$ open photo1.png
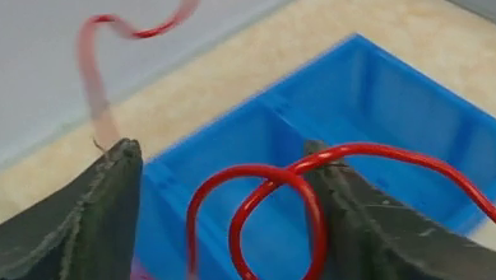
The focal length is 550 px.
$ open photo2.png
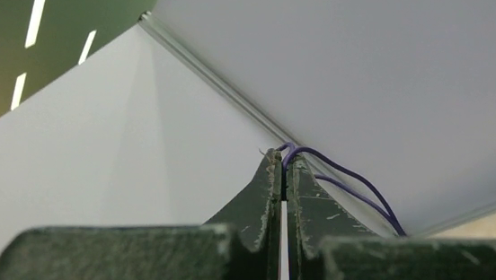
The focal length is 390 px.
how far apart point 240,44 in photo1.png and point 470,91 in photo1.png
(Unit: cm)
The distance is about 33.9 cm.
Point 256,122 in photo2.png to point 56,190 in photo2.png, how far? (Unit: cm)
Just about 52.4 cm.
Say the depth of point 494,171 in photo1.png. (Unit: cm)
Approximately 60.5 cm.
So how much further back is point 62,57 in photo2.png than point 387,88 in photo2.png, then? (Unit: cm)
Approximately 204.4 cm.
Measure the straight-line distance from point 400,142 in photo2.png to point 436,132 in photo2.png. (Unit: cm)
Straight line: 9.0 cm.
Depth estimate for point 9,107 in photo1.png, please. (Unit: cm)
The depth is 71.3 cm.
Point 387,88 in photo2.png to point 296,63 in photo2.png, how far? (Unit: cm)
21.9 cm
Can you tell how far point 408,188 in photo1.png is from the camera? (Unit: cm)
About 66.3 cm from the camera.
